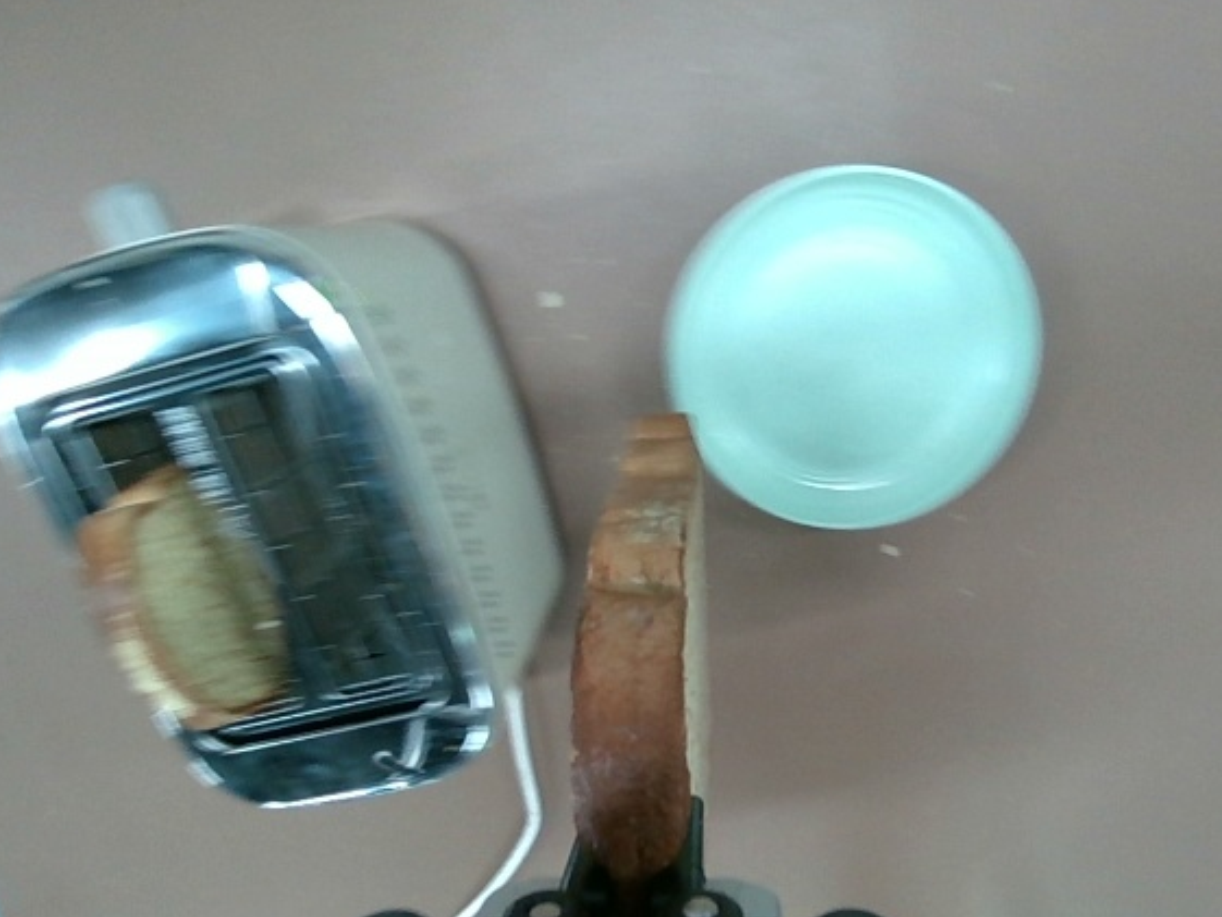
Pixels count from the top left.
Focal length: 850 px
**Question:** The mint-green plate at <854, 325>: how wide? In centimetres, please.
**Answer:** 20.6 cm

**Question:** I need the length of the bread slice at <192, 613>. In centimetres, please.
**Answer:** 10.0 cm

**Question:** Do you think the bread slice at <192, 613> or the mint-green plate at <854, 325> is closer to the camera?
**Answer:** The bread slice

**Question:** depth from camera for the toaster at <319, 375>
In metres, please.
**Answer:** 0.317 m

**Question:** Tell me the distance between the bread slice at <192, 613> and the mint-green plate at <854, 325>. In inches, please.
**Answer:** 13.9 in

